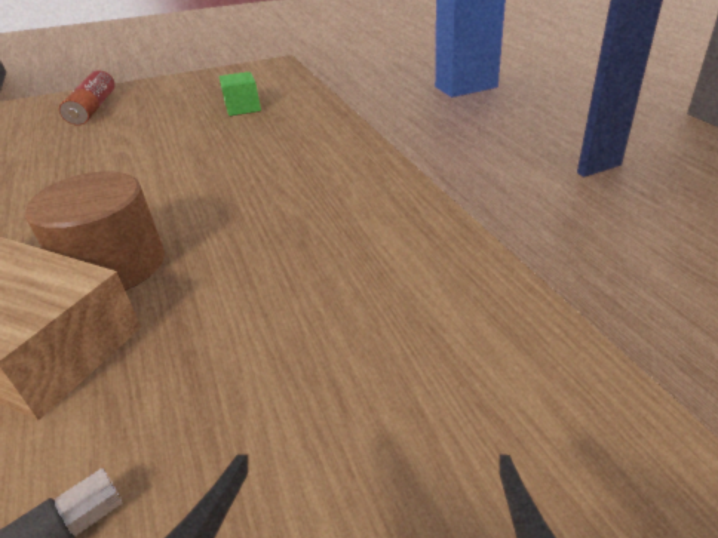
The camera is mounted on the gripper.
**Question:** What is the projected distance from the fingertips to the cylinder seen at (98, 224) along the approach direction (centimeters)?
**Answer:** about 10.3 cm

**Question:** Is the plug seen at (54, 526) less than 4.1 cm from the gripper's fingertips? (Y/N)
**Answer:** N

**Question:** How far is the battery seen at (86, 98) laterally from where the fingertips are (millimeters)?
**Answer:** 250 mm left

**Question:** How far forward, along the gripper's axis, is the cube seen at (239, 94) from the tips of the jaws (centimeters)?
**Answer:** about 30.1 cm

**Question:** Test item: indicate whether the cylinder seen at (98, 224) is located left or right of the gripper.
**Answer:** left

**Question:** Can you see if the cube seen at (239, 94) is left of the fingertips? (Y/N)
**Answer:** Y

